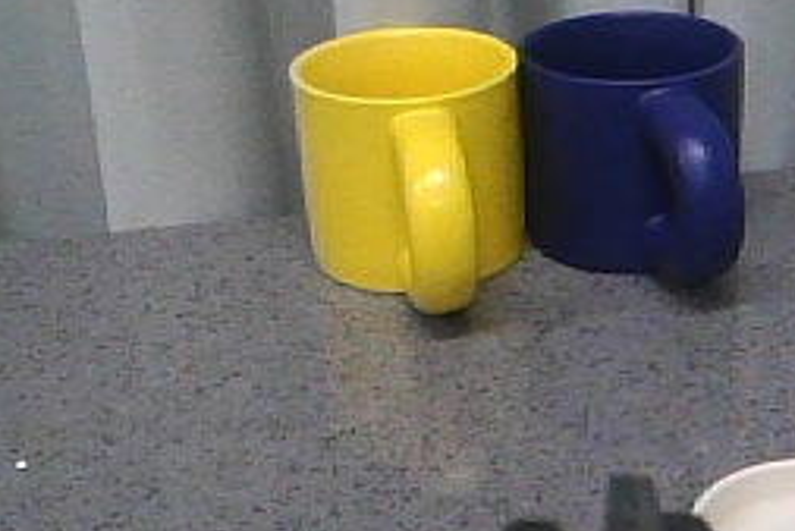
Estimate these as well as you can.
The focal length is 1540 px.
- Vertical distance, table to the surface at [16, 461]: 0 inches.
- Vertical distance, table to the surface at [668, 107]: 3 inches.
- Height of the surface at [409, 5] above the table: 3 inches.
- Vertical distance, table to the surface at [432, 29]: 3 inches.
